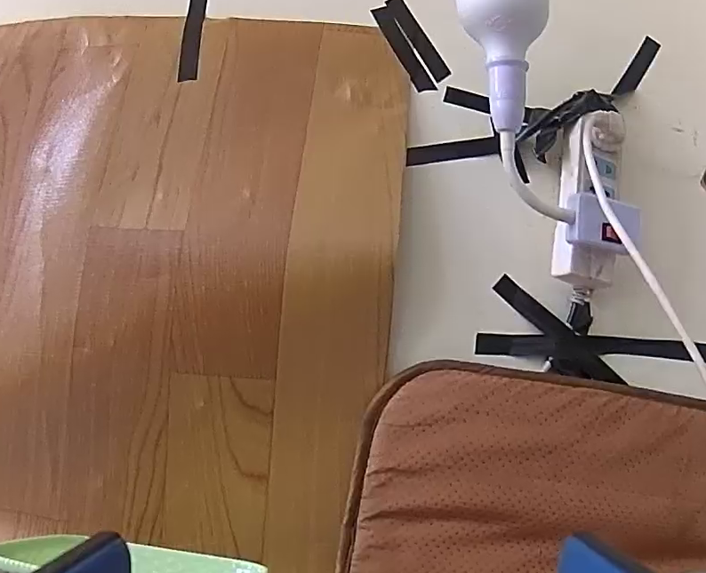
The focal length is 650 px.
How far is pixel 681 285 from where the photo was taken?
0.56 m

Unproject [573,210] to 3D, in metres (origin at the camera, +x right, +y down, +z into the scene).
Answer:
(0.173, -0.063, 0.503)

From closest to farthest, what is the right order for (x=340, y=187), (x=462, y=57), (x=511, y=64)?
(x=511, y=64) → (x=340, y=187) → (x=462, y=57)

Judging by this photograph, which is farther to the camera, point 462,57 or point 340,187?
point 462,57

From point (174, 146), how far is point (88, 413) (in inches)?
9.70

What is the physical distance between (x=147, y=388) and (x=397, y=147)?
0.30 m

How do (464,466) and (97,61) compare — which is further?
(97,61)

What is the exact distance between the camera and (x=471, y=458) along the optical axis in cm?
50.7

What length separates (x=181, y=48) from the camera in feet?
1.98

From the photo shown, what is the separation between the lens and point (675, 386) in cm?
54.2

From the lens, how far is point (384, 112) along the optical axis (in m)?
0.59

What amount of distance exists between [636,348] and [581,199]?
5.86 inches

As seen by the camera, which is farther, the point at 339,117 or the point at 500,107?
the point at 339,117

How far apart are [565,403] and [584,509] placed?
0.09 meters

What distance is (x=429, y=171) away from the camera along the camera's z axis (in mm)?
584

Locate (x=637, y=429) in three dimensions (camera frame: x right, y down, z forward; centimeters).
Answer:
(24.1, 11.5, 51.5)

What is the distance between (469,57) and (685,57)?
247 millimetres

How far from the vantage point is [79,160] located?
1.870ft

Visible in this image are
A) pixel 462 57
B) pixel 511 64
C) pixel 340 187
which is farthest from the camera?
pixel 462 57

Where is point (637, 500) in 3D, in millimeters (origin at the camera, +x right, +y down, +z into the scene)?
(242, 173, 500)

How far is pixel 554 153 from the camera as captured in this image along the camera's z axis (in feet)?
1.91

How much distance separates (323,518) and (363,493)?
0.135 feet

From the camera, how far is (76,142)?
57.5 cm
